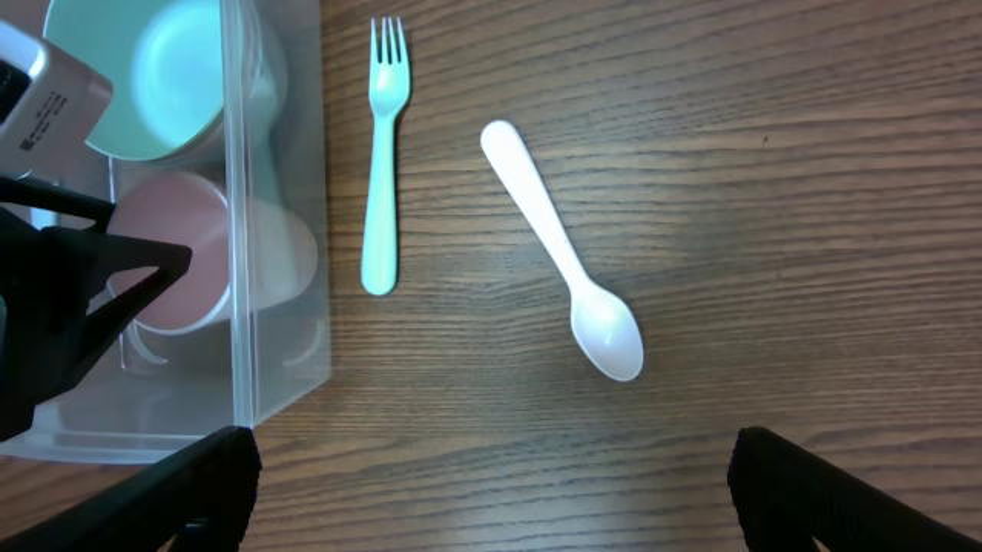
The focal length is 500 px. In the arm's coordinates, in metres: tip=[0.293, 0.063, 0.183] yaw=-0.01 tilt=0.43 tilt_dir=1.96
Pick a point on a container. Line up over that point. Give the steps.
Container: at (175, 385)
Going straight down, the gripper lands at: (546, 322)
Gap right in the picture ≈ -0.245 m
Gap up in the picture ≈ -0.049 m
Picture right, in the arm's axes = (cos(yaw), sin(yaw)) = (cos(-0.01), sin(-0.01)) = (1.000, -0.010)
Picture up, in the arm's axes = (-sin(yaw), cos(yaw)) = (0.010, 1.000)
Move = gap right * picture right + gap up * picture up = -0.245 * (1.000, -0.010) + (-0.049) * (0.010, 1.000) = (-0.245, -0.047) m
Goal = tip + move = (0.293, 0.063) + (-0.245, -0.047) = (0.048, 0.016) m
Distance to move = sqrt((-0.245)^2 + (-0.047)^2) = 0.249 m
Already lined up (within 0.02 m)? 0.249 >= 0.02, so no
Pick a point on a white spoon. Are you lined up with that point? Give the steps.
White spoon: at (602, 319)
Going straight down, the gripper lands at: (546, 322)
Gap right in the picture ≈ 0.030 m
Gap up in the picture ≈ 0.004 m
Picture right, in the arm's axes = (cos(yaw), sin(yaw)) = (cos(-0.01), sin(-0.01)) = (1.000, -0.010)
Picture up, in the arm's axes = (-sin(yaw), cos(yaw)) = (0.010, 1.000)
Move = gap right * picture right + gap up * picture up = 0.030 * (1.000, -0.010) + 0.004 * (0.010, 1.000) = (0.030, 0.004) m
Goal = tip + move = (0.293, 0.063) + (0.030, 0.004) = (0.323, 0.067) m
Distance to move = sqrt(0.030^2 + 0.004^2) = 0.030 m
Lined up (within 0.02 m)? 0.030 >= 0.02, so no
